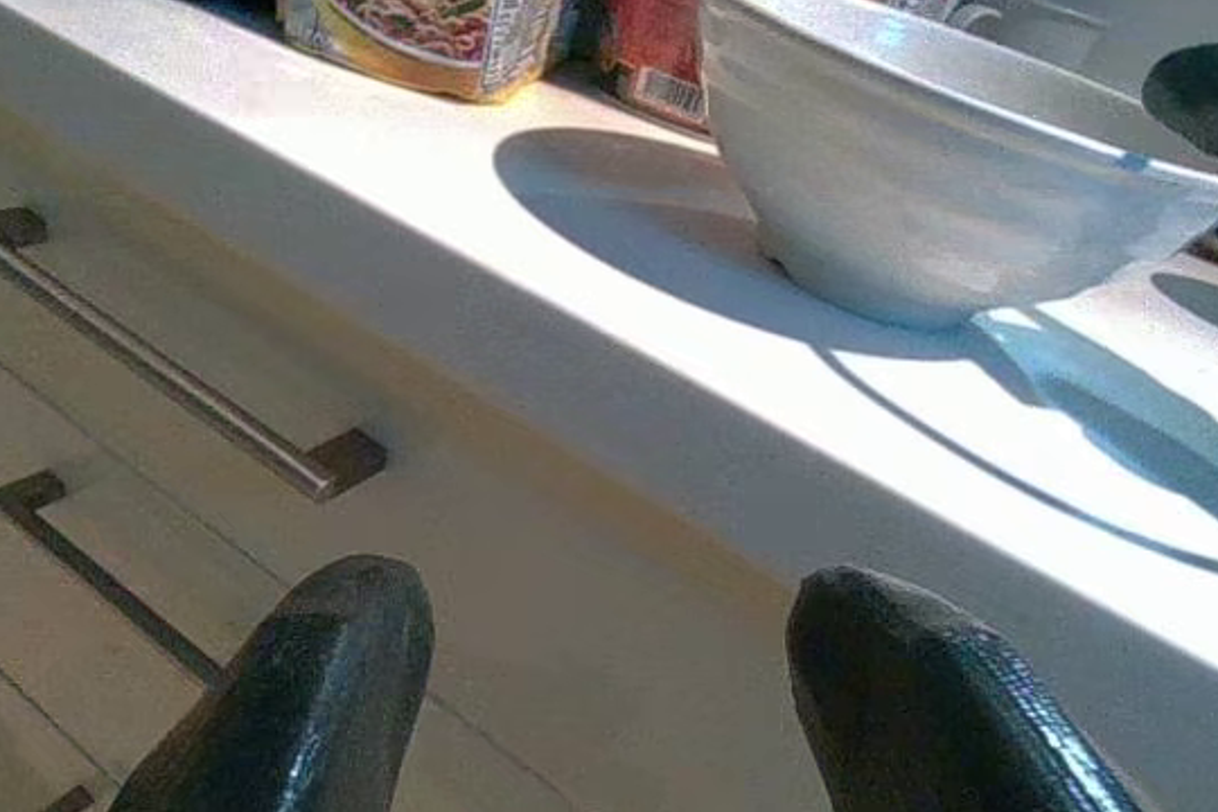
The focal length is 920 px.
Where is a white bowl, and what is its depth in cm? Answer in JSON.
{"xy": [937, 177], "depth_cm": 21.2}
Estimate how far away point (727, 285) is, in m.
0.27
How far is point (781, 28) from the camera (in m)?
0.21
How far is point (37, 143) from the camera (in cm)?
31.9
